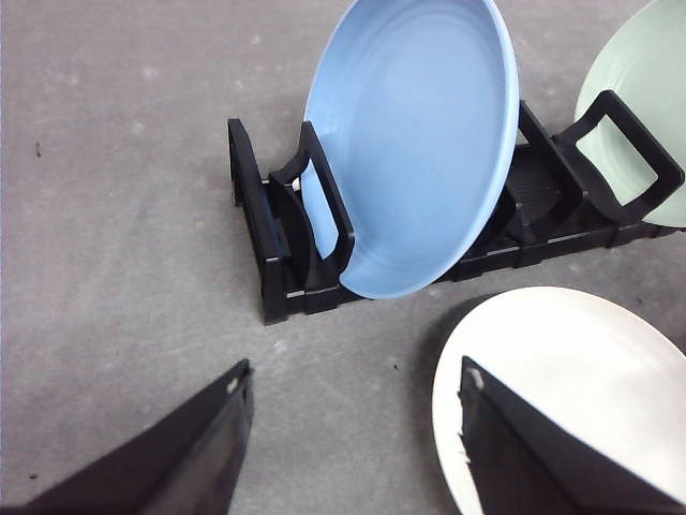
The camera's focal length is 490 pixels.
Q: distance camera the spot at pixel (x=16, y=174)
A: 14.8 inches
Q: Give the 3D distance separating the spot at pixel (x=3, y=50) and the spot at pixel (x=199, y=34).
A: 7.0 inches
Q: Need the farther of the spot at pixel (x=595, y=162) and the spot at pixel (x=509, y=75) from the camera.
A: the spot at pixel (x=595, y=162)
